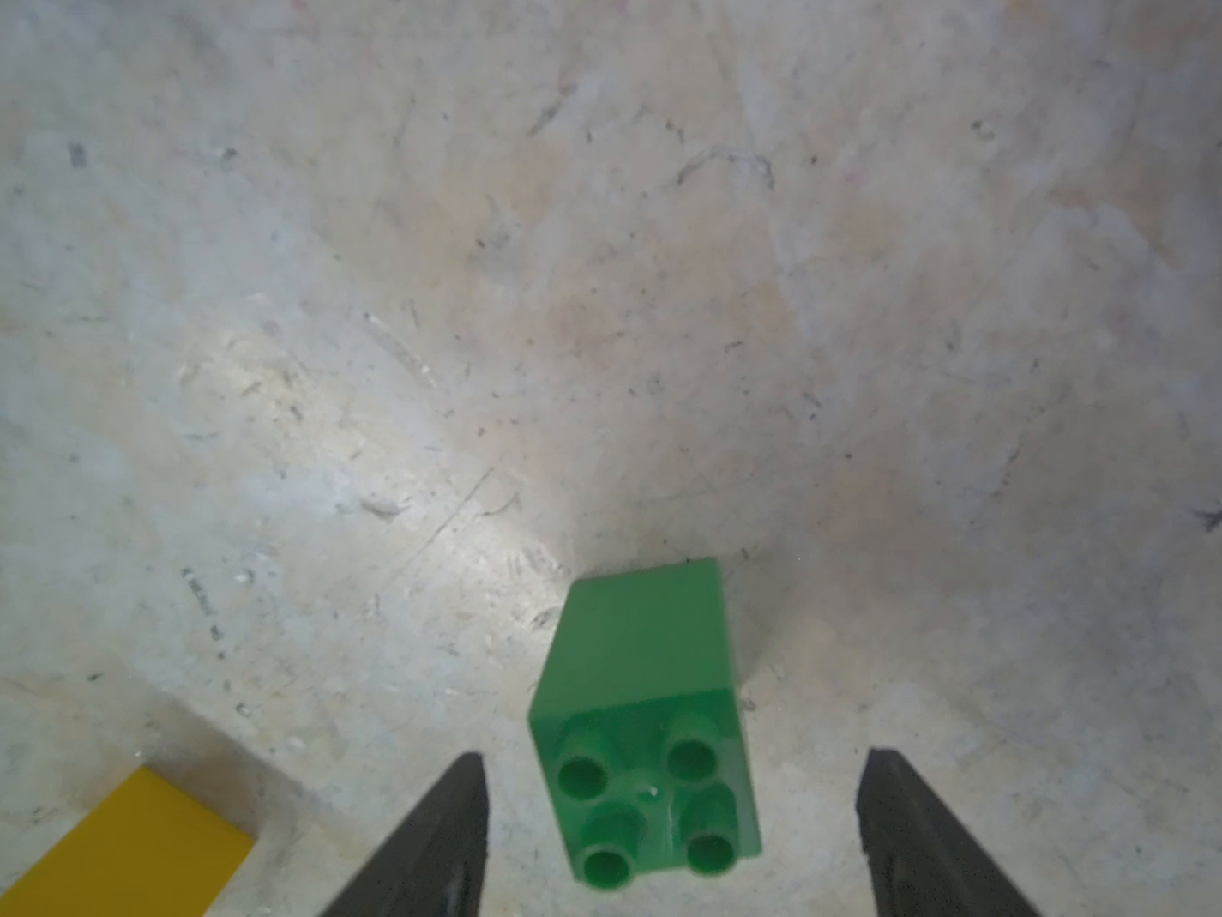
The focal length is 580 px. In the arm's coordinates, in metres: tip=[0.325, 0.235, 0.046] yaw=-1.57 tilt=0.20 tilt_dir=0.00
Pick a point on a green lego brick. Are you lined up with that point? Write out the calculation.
Green lego brick: at (645, 718)
Spot straight below the gripper: (688, 763)
Gap right in the picture ≈ -0.007 m
Gap up in the picture ≈ 0.014 m
Picture right, in the arm's axes = (cos(yaw), sin(yaw)) = (cos(-1.57), sin(-1.57)) = (0.001, -1.000)
Picture up, in the arm's axes = (-sin(yaw), cos(yaw)) = (1.000, 0.001)
Move = gap right · picture right + gap up · picture up = -0.007 · (0.001, -1.000) + 0.014 · (1.000, 0.001) = (0.014, 0.007) m
New position = tip + move = (0.325, 0.235) + (0.014, 0.007) = (0.339, 0.242) m
Distance to move = √(0.014² + 0.007²) = 0.016 m
Lined up (within 0.02 m)? 0.016 < 0.02, so yes
